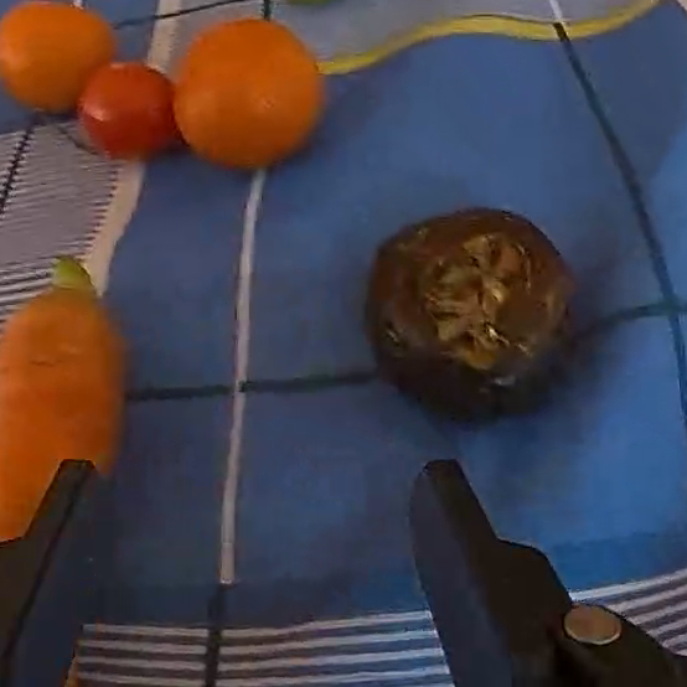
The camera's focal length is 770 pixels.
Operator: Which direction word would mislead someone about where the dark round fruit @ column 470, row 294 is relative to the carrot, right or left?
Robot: left
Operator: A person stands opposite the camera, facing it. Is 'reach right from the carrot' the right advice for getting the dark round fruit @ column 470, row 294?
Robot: no
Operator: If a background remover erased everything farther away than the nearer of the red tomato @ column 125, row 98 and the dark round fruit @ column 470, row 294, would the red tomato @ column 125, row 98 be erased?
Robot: yes
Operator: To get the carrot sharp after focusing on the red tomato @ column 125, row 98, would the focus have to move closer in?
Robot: yes
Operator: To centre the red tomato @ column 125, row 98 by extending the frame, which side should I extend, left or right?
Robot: left
